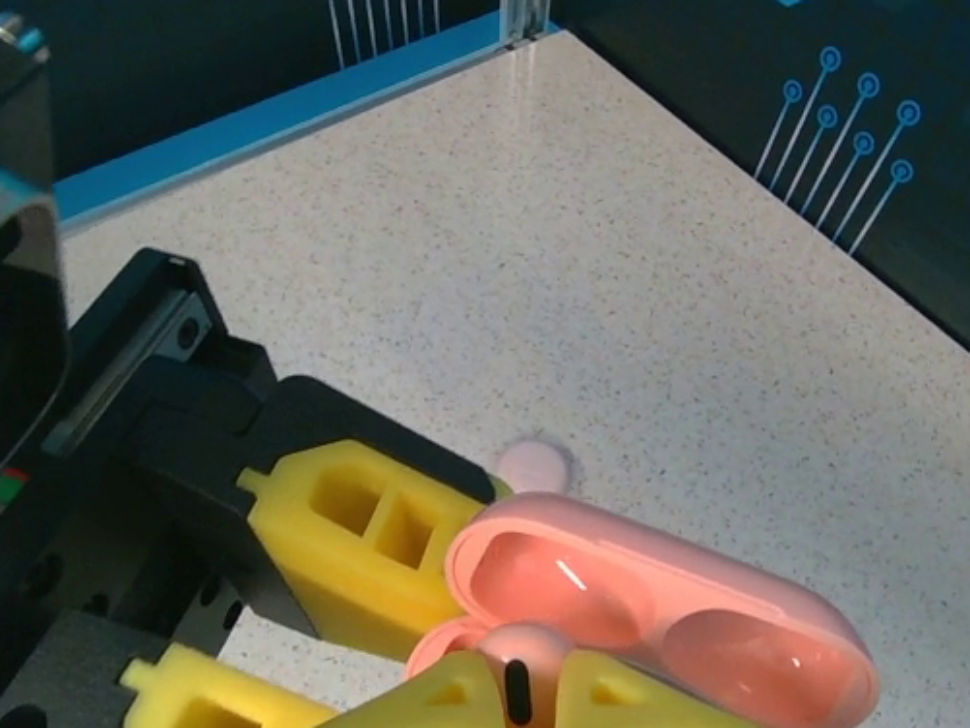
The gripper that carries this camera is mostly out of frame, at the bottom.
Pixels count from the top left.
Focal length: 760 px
### What's the left-right and up-down distance between where the gripper is pointing and the pale pink stemmed earbud near x=514, y=649 (centimeters)?
left 0.2 cm; up 0.6 cm

### In this picture, how far from the camera is the pale pink stemmed earbud near x=514, y=649?
a) 14.0 cm
b) 9.2 cm
b

